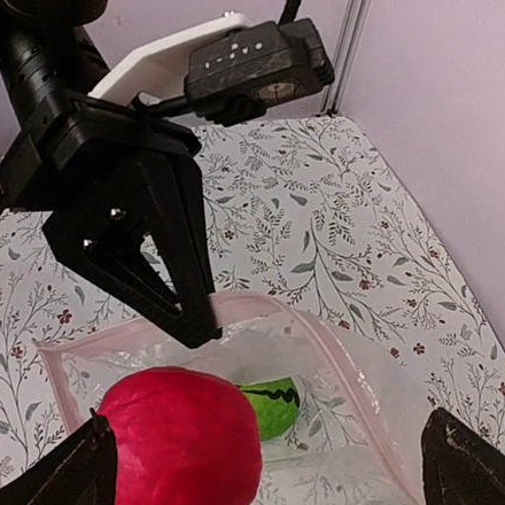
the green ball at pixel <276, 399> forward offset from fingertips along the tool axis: 20.8 centimetres
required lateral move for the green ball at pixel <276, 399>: right
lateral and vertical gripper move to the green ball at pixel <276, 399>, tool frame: 1.2 centimetres right and 22.5 centimetres down
